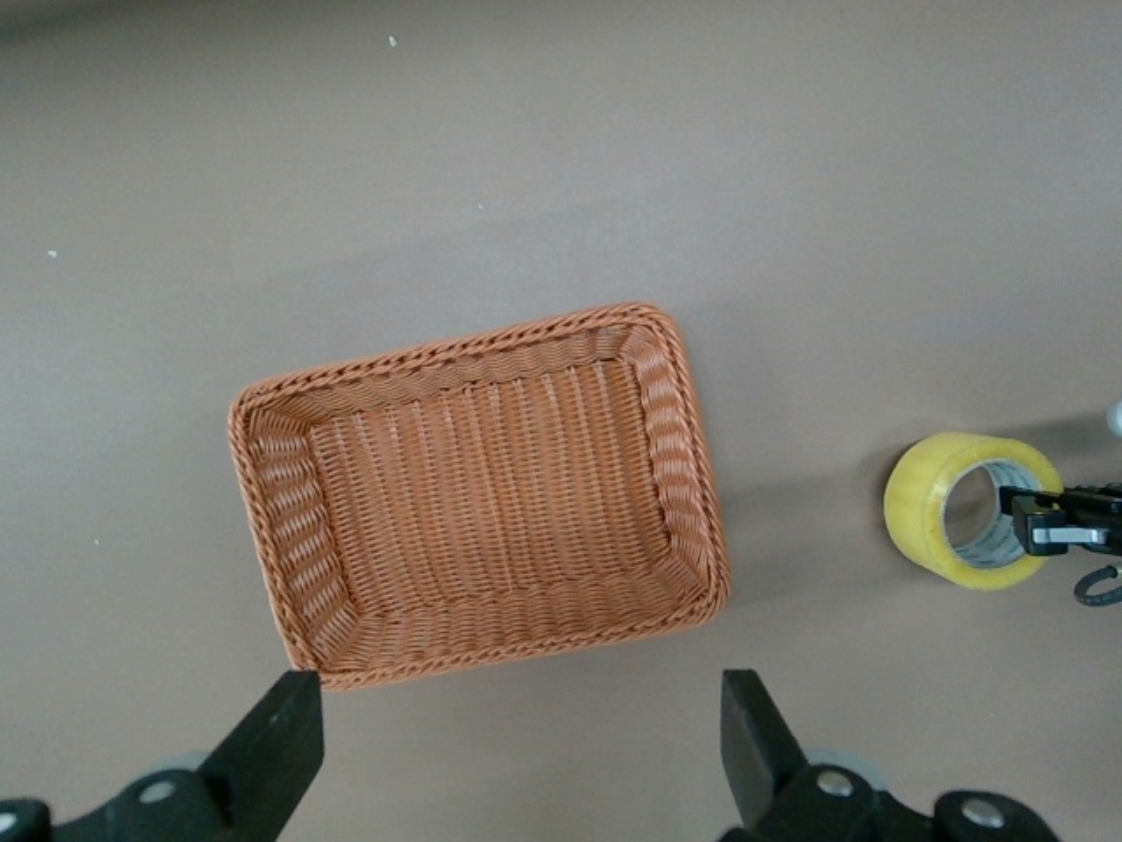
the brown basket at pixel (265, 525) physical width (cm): 24.1
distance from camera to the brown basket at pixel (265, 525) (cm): 50.7
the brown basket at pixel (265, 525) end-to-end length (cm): 34.0
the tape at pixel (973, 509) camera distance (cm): 55.0
